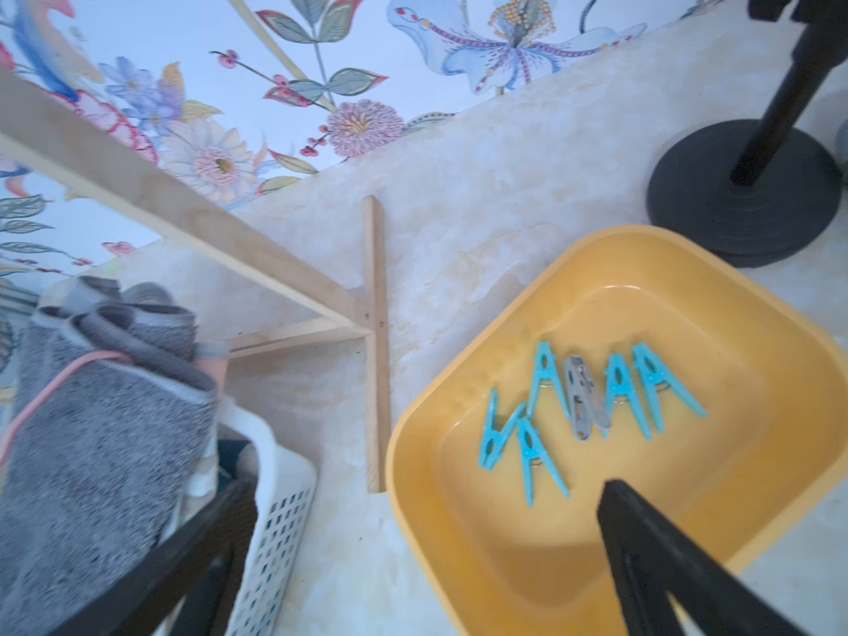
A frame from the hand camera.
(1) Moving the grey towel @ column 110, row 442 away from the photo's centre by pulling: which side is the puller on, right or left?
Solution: left
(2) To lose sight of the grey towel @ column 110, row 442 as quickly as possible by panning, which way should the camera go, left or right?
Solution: right
